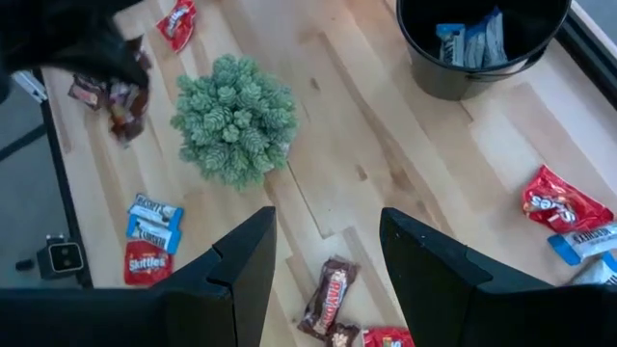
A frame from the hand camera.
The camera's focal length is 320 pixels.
Prompt: Is it false that the red candy at pixel (x=148, y=266) sits right of the photo's centre?
Response: yes

Prompt: In the camera's view, which way would the red packet at pixel (x=557, y=206) need to slide to line up with the dark brown candy bar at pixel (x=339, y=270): left or right?
Response: left

Prompt: If the camera were pointing due south, would the dark brown candy bar be west or east of the red candy at pixel (x=148, y=266)?
Response: west

Prompt: Should a hand pushing the red packet at pixel (x=557, y=206) toward the gripper rest on its right side, camera's view?
Response: yes

